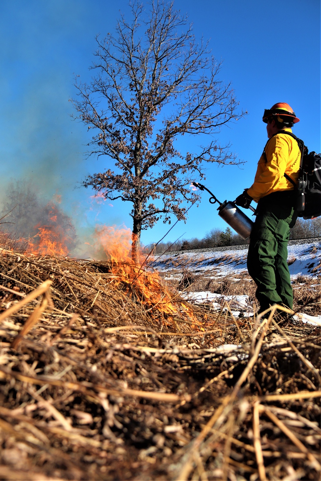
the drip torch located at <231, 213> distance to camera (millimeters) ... 3319
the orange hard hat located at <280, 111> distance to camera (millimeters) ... 3055
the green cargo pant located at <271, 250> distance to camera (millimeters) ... 2849
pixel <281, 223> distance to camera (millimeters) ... 2903
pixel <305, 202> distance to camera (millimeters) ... 2920
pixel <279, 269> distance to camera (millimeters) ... 2852
